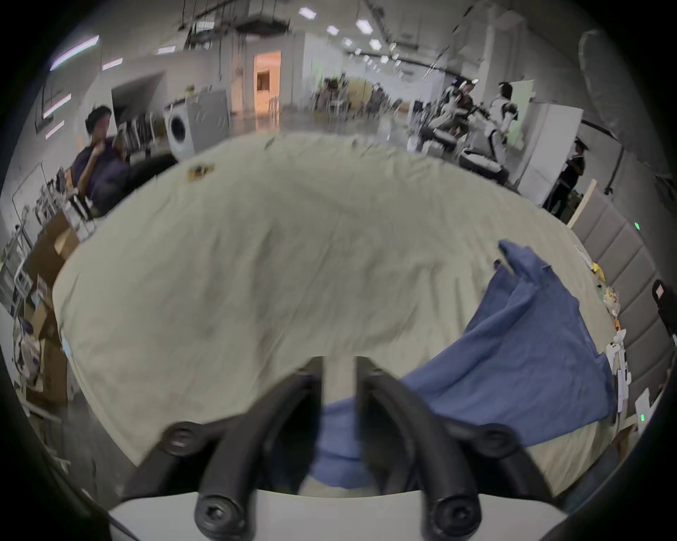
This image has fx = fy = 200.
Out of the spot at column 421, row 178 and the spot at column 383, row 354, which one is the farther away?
the spot at column 421, row 178
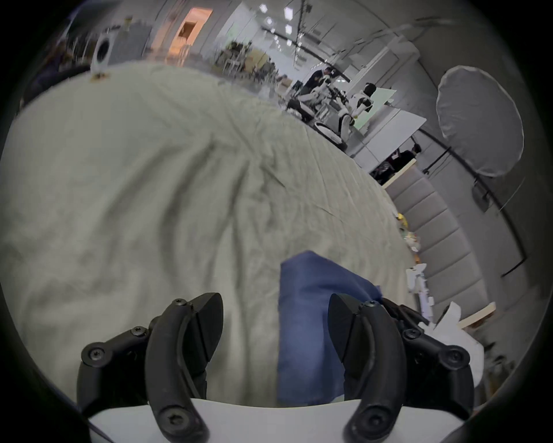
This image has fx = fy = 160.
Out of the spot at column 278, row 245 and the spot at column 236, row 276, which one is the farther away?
the spot at column 278, row 245
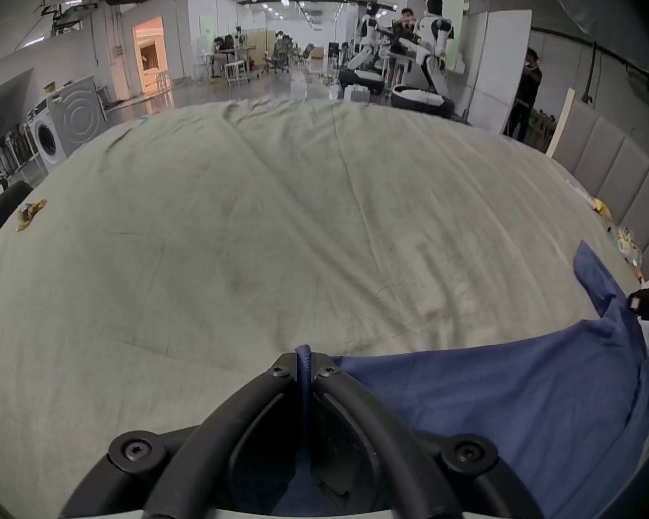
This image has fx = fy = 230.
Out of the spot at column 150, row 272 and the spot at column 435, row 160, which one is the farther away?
the spot at column 435, row 160
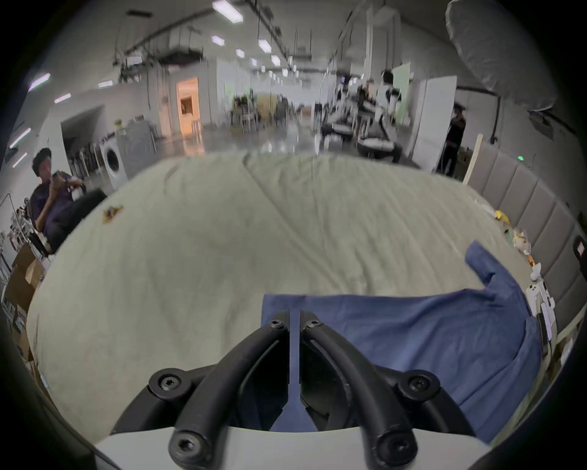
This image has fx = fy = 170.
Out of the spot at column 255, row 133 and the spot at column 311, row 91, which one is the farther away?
the spot at column 311, row 91
